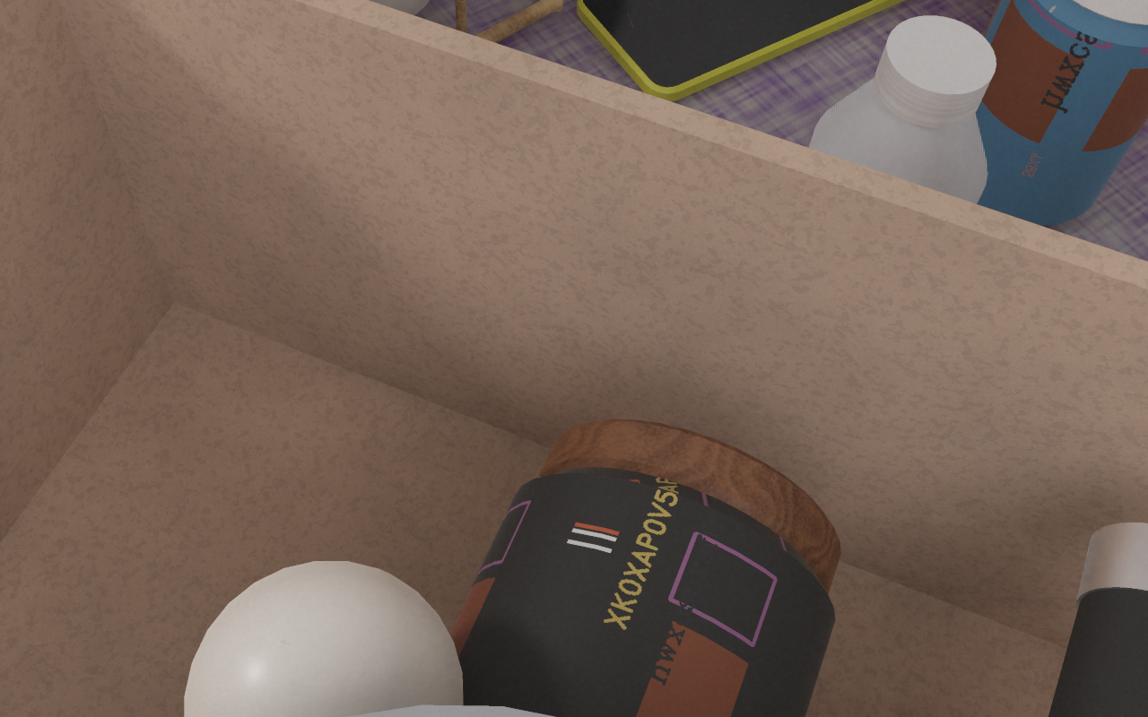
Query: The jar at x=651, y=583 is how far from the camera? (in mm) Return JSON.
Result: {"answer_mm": 279}
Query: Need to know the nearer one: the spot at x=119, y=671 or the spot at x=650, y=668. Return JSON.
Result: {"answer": "spot at x=650, y=668"}
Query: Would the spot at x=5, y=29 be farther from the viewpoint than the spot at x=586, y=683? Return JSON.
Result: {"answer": true}
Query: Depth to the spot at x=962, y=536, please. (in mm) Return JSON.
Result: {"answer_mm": 363}
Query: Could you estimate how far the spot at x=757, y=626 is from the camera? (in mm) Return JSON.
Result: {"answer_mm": 283}
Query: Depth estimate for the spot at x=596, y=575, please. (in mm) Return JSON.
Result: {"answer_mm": 282}
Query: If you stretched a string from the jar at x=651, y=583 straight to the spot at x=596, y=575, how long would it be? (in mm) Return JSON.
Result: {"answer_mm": 13}
